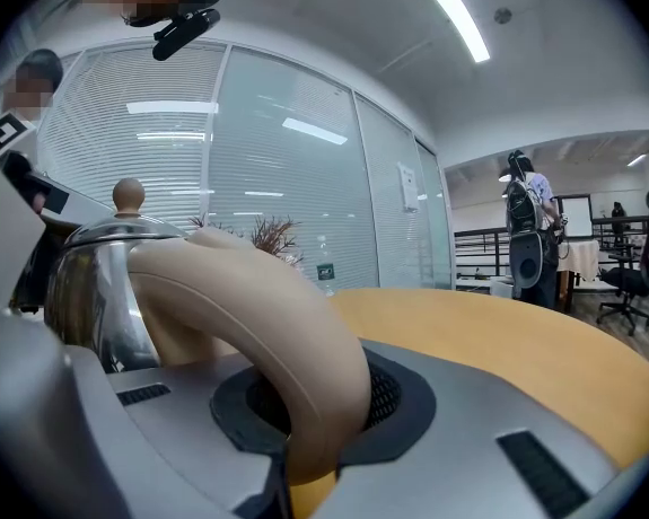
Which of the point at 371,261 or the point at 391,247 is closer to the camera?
the point at 371,261

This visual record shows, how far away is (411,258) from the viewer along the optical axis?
154.9 cm

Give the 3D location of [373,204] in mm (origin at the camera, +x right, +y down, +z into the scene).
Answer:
(367, -413, 1220)

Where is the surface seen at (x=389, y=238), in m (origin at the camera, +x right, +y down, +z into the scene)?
(0.540, -0.170, 1.342)

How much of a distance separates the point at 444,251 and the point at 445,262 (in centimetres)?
17.4

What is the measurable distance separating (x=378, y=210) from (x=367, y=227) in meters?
0.21

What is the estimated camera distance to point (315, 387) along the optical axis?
6.6 centimetres

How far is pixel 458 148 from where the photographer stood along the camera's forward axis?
6.651ft

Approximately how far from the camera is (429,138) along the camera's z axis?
2.07 metres

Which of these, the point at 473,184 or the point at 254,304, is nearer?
the point at 254,304

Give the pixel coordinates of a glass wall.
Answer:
[294,176]

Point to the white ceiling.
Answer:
[336,18]

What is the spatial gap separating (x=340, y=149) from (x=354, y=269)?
0.84m

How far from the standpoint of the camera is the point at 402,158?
152.7cm

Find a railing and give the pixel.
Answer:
(476,258)

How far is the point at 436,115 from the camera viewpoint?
2142 millimetres

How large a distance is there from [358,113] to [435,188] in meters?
1.58

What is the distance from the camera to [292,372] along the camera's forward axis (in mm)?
66

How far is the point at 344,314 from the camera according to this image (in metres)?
0.44

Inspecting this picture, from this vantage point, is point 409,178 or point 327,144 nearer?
point 327,144
